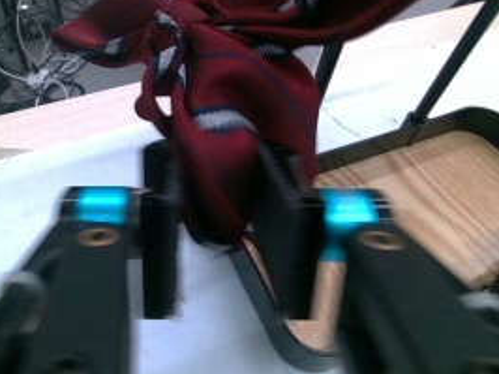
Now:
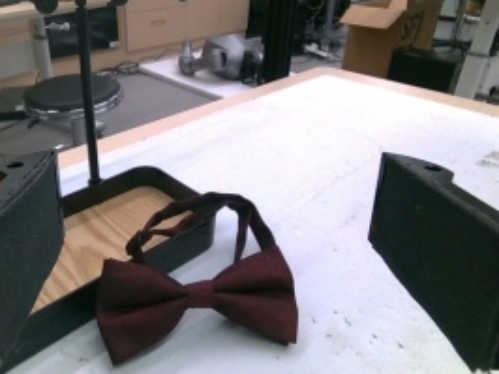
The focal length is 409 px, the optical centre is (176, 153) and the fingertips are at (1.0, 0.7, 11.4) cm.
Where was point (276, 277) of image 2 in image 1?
out of view
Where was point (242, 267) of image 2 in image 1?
out of view
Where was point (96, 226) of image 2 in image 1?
[414, 182]
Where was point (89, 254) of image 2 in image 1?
[415, 224]
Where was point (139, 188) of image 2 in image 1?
[458, 133]
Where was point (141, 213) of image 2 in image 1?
[472, 175]
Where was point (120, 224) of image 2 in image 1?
[448, 187]
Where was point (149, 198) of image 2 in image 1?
[477, 152]
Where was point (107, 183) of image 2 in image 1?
[431, 124]
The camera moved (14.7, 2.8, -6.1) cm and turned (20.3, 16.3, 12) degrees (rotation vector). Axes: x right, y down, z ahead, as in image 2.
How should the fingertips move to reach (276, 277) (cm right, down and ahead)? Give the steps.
Same point in image 1: out of view, so can't triangulate
Depth ≈ 25.1 cm
Right of the camera = (x - centre x) * depth / focal length = (276 - 176) * 25.1 / 409 = 6.1 cm
Down from the camera = (y - centre y) * depth / focal length = (277 - 153) * 25.1 / 409 = 7.6 cm
Offset = (right, down, depth) - fingertips = (6.1, 7.6, 25.1) - (1.0, 0.7, 11.4) = (5.1, 6.9, 13.7) cm
Between the fingers? no
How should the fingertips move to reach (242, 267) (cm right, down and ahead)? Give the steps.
Same point in image 1: out of view, so can't triangulate
Depth ≈ 25.2 cm
Right of the camera = (x - centre x) * depth / focal length = (242 - 176) * 25.2 / 409 = 4.1 cm
Down from the camera = (y - centre y) * depth / focal length = (267 - 153) * 25.2 / 409 = 7.0 cm
Offset = (right, down, depth) - fingertips = (4.1, 7.0, 25.2) - (1.0, 0.7, 11.4) = (3.1, 6.3, 13.8) cm
Between the fingers? no
